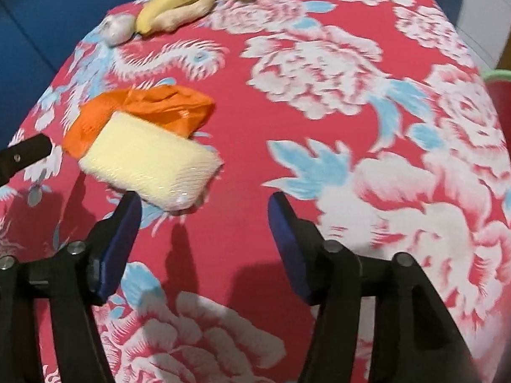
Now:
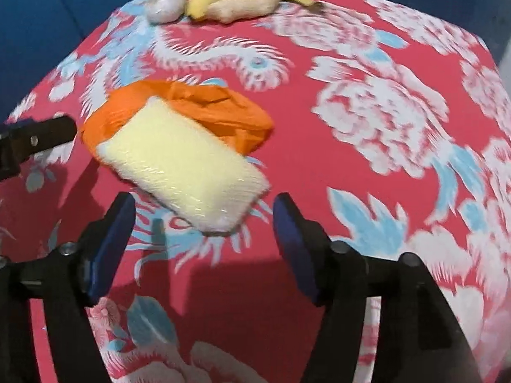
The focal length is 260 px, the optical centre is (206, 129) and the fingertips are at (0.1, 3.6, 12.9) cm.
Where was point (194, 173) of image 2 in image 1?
[157, 164]
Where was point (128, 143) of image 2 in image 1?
[101, 150]
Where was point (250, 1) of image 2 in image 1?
[188, 6]
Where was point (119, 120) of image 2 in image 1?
[91, 130]
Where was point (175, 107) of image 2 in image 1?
[132, 108]
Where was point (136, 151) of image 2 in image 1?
[108, 155]
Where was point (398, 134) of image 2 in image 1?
[330, 83]
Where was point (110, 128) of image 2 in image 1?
[86, 138]
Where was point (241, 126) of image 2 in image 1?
[183, 108]
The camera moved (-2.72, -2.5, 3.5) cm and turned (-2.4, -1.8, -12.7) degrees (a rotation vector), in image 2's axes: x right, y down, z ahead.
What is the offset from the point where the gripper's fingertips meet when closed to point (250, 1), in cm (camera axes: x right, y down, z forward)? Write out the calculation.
Same point in image 1: (188, 6)
Lens distortion: too large to triangulate
Depth ≈ 26.4 cm
Right of the camera ≈ 5.0 cm
Down from the camera ≈ -14.5 cm
From the fingertips = (right, down, depth) − fingertips = (5.0, -14.5, 26.4) − (0.1, 3.6, 12.9) = (4.9, -18.1, 13.5) cm
Would the fingertips close on that exact spot? no
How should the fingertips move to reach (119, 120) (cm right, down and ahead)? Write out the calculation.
Same point in image 1: (91, 130)
Lens distortion: too large to triangulate
Depth ≈ 15.8 cm
Right of the camera ≈ -5.6 cm
Down from the camera ≈ -0.6 cm
From the fingertips = (right, down, depth) − fingertips = (-5.6, -0.6, 15.8) − (0.1, 3.6, 12.9) = (-5.7, -4.2, 2.9) cm
Would the fingertips close on that exact spot? no
